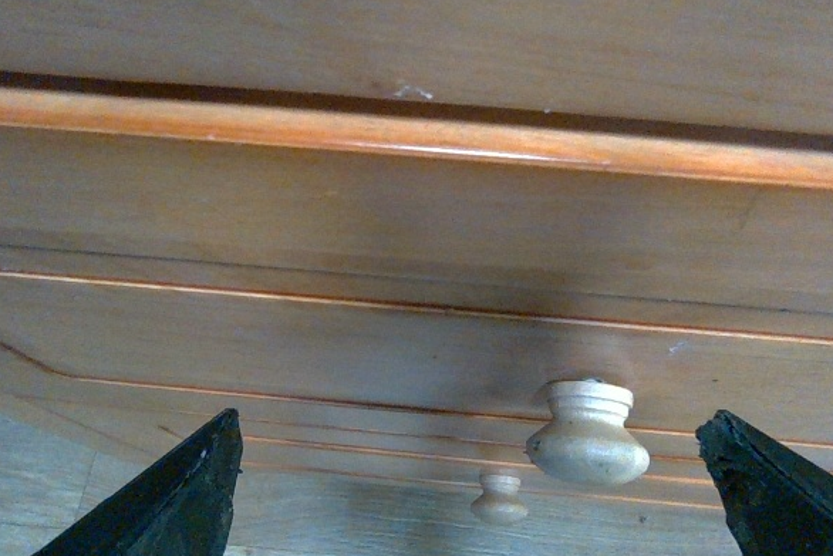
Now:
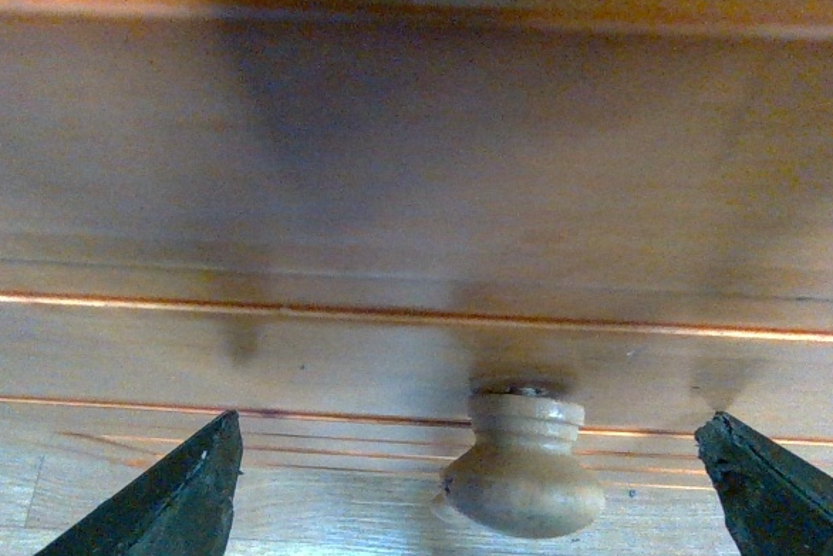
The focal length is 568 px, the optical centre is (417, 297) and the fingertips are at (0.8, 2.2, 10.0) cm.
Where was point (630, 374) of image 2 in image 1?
[670, 368]
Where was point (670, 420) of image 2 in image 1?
[696, 418]
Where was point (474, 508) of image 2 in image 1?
[558, 459]
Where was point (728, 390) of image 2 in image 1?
[740, 385]
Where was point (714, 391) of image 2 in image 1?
[729, 386]
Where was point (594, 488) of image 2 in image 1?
[643, 449]
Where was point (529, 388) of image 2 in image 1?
[592, 379]
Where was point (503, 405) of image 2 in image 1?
[577, 388]
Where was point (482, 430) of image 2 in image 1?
[560, 406]
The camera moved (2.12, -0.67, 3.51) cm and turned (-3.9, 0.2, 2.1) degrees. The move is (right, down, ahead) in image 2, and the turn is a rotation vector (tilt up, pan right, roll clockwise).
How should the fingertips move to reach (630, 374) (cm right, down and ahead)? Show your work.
Match in image 1: (670, 368)
Lens distortion: small
Corrected for the turn = (670, 368) rotated by (3.9, -0.2, -2.1) degrees = (668, 320)
Shift in y = 320 - 374 = -54 px
Pixels from centre = 320 - 297 = 23 px
Depth = (focal length * move down - pixels from centre * move ahead) / shift = (568 * (-0.67) - 23 * 3.51) / (-54) = (-380.56 - 80.73) / (-54) = -461.29 / (-54) = 8.5 cm
Right of the camera = (x - centre x) * depth / focal length = (630 - 417) * 8.5 / 568 = 3.2 cm
Down from the camera = (y - centre y) * depth / focal length = (374 - 297) * 8.5 / 568 = 1.2 cm
From the fingertips = (right, down, depth) - fingertips = (3.2, 1.2, 8.5) - (0.8, 2.2, 10.0) = (2.4, -1.0, -1.5) cm
Would closing now pinch that exact spot? maybe
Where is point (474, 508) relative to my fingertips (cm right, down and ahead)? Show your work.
Match in image 1: (558, 459)
Lens distortion: small
Corrected for the turn = (558, 459) rotated by (3.9, -0.2, -2.1) degrees = (559, 413)
Shift in y = 413 - 508 = -95 px
Pixels from centre = 413 - 297 = 116 px
Depth = (focal length * move down - pixels from centre * move ahead) / shift = (568 * (-0.67) - 116 * 3.51) / (-95) = (-380.56 - 407.16) / (-95) = -787.72 / (-95) = 8.3 cm
Right of the camera = (x - centre x) * depth / focal length = (474 - 417) * 8.3 / 568 = 0.8 cm
Down from the camera = (y - centre y) * depth / focal length = (508 - 297) * 8.3 / 568 = 3.1 cm
From the fingertips = (right, down, depth) - fingertips = (0.8, 3.1, 8.3) - (0.8, 2.2, 10.0) = (0.0, 0.9, -1.7) cm
Would closing now pinch that exact spot? yes
